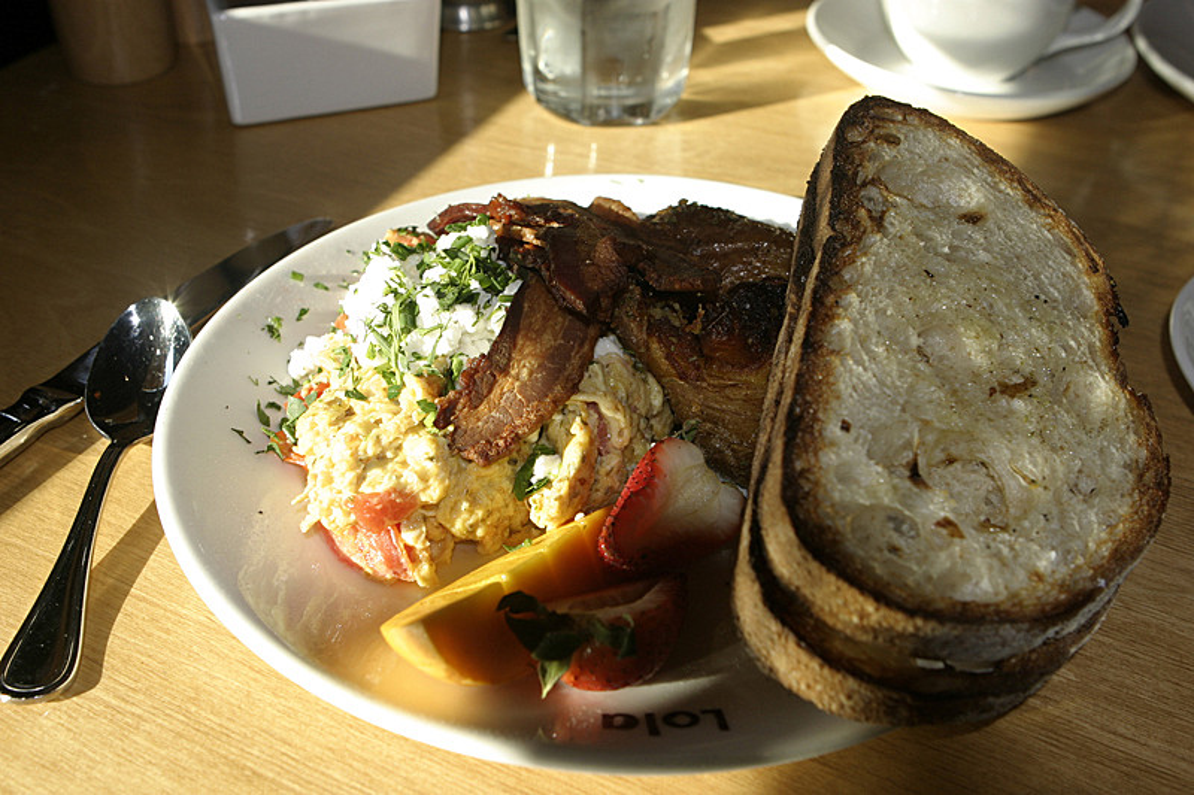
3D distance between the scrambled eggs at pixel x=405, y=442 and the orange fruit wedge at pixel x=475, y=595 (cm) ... 8
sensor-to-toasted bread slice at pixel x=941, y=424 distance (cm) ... 38
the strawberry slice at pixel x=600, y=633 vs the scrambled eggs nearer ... strawberry slice
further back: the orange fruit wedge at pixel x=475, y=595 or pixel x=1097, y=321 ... pixel x=1097, y=321
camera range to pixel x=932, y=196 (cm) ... 46
